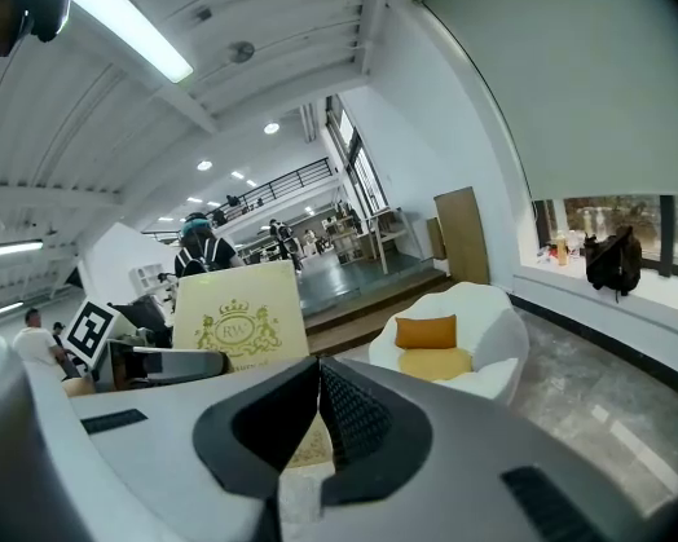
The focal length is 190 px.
[request] Of the spot at <349, 186> and the spot at <449, 318>, which lies nearer to the camera? Format: JSON
[reply] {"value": "spot at <449, 318>"}
[request] Is the spot at <357, 159> at less than 30 feet from the camera? Format: JSON
[reply] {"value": true}
[request] between the spot at <391, 192> and the spot at <439, 142> which is further from camera
Format: JSON
[reply] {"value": "spot at <391, 192>"}
[request] What depth does the camera see the spot at <397, 230> at? [feet] Format: JSON
[reply] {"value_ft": 9.3}
[request] Checking: how far is the spot at <265, 167> from my camera right now? [feet] Format: JSON
[reply] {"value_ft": 19.8}
